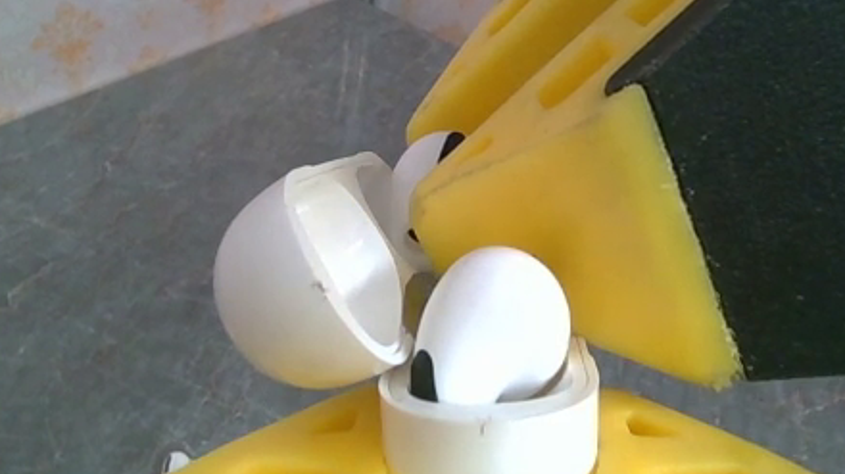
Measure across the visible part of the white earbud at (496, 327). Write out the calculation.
Real size ≈ 1.4 cm
Edges: (419, 327), (569, 327)
Apparent size = 569 − 419 = 150 px
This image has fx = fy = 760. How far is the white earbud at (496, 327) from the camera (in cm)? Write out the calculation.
Distance = focal length × real size / apparent size = 760 × 1.4 / 150 = 7.1 cm
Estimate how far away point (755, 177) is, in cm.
7.1
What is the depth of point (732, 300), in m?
0.075
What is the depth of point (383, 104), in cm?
67.1
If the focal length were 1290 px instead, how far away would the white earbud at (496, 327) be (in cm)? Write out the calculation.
Distance = focal length × real size / apparent size = 1290 × 1.4 / 150 = 12.0 cm
